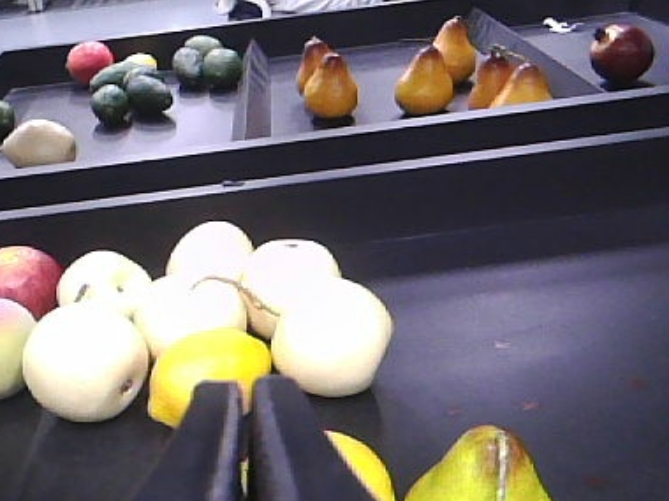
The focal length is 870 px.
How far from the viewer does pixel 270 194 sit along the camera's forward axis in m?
0.804

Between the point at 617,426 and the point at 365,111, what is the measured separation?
2.399 feet

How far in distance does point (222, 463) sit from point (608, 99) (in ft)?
2.976

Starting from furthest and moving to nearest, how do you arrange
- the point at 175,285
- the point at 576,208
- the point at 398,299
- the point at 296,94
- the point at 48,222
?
the point at 296,94, the point at 576,208, the point at 48,222, the point at 398,299, the point at 175,285

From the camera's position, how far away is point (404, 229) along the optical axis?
840mm

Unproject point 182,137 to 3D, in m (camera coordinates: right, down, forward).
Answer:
(-0.210, -0.156, 1.187)

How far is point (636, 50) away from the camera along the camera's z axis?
1.174 meters

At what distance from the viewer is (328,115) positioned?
1187mm

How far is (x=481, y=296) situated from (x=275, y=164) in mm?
288

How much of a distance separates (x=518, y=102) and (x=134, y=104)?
565 millimetres

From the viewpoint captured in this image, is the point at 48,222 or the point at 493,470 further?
the point at 48,222

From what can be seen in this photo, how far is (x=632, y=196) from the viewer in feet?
2.803

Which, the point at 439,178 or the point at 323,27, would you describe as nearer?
the point at 439,178

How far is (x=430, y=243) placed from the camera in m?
0.825

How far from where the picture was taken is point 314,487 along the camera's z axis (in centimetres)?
8.8

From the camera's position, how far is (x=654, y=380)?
608mm

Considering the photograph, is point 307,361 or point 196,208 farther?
point 196,208

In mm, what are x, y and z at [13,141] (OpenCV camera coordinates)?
(-391, -133, 1029)

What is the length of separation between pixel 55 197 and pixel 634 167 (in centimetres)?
56.8

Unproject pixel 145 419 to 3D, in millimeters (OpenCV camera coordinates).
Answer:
(-133, 119, 606)

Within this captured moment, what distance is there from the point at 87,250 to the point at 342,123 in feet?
1.567

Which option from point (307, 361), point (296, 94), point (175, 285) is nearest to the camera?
point (307, 361)

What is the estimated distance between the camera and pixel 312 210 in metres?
0.818
